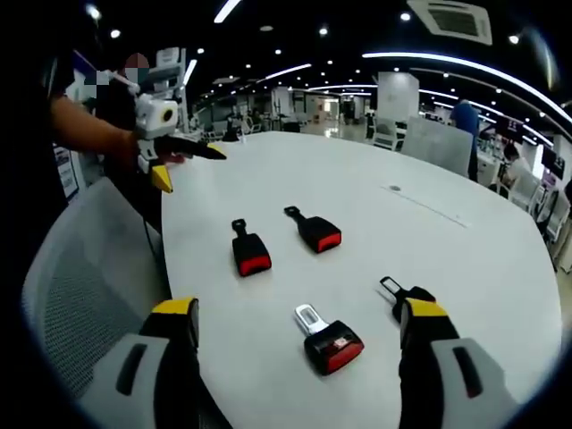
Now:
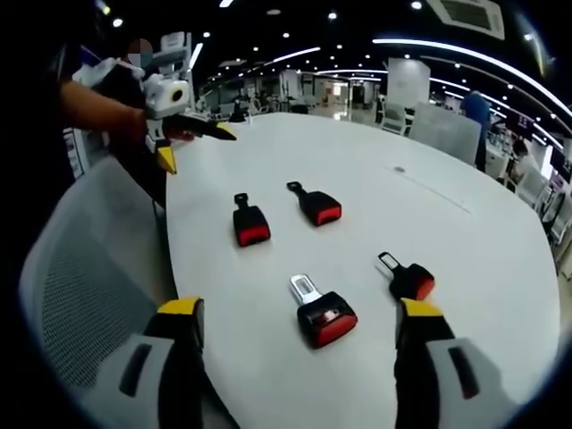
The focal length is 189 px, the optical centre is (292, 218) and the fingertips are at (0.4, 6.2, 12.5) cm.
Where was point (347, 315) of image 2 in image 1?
[353, 343]
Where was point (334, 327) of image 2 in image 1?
[342, 355]
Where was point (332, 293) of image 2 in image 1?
[338, 322]
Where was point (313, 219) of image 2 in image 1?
[313, 246]
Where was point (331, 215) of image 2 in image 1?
[331, 242]
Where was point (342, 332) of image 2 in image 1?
[349, 359]
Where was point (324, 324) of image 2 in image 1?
[332, 353]
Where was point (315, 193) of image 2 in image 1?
[314, 219]
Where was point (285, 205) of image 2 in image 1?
[284, 231]
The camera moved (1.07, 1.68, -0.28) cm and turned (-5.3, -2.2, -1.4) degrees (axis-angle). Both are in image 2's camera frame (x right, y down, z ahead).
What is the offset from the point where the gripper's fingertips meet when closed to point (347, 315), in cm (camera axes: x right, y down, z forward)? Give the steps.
In image 1: (353, 343)
Lens distortion: too large to triangulate
Depth by eye ≈ 16.0 cm
Right of the camera ≈ 5.3 cm
Down from the camera ≈ 9.4 cm
From the fingertips = (right, down, depth) − fingertips = (5.3, 9.4, 16.0) − (0.4, 6.2, 12.5) = (4.9, 3.2, 3.5) cm
Between the fingers? no
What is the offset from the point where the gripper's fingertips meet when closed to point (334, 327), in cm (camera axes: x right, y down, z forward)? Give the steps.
In image 1: (342, 355)
Lens distortion: too large to triangulate
Depth by eye ≈ 15.3 cm
Right of the camera ≈ 4.0 cm
Down from the camera ≈ 10.2 cm
From the fingertips = (right, down, depth) − fingertips = (4.0, 10.2, 15.3) − (0.4, 6.2, 12.5) = (3.6, 4.0, 2.8) cm
Between the fingers? no
